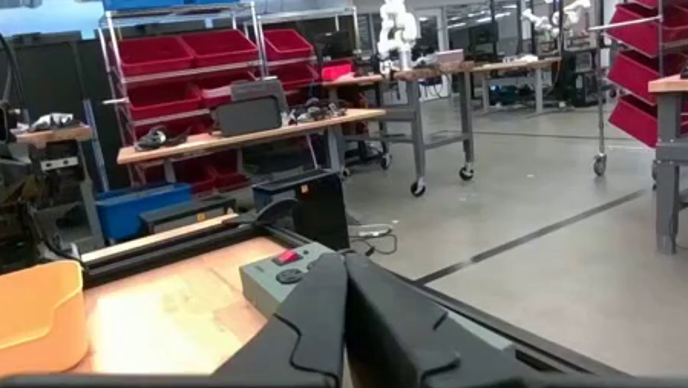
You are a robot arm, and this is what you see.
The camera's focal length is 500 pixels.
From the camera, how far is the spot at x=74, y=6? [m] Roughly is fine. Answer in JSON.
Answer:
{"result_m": 4.4}
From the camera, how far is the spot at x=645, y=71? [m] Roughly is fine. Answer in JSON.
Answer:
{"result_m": 3.3}
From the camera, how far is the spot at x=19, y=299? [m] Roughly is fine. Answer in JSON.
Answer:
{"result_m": 0.6}
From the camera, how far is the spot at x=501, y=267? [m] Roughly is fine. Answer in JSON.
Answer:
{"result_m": 2.5}
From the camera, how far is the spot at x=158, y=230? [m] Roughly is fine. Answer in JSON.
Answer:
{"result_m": 2.3}
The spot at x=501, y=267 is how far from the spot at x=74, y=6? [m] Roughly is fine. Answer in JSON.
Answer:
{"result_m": 4.3}
